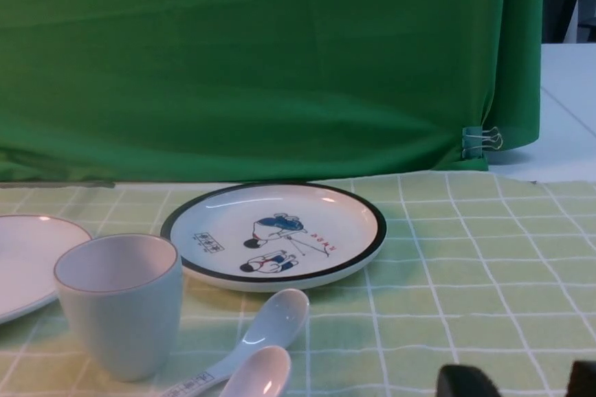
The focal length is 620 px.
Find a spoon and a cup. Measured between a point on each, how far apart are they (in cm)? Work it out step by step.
Spoon: at (282, 314), depth ≈ 41.8 cm
Cup: at (117, 273), depth ≈ 40.4 cm
Gap in the image plane ≈ 11.0 cm
Depth gap = 41.8 - 40.4 = 1.4 cm
Total distance = √(gap in the image plane² + depth gap²) = √(11.0² + 1.4²) = 11.1 cm
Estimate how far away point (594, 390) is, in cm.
9.9
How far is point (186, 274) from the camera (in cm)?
50.2
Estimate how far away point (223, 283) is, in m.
0.456
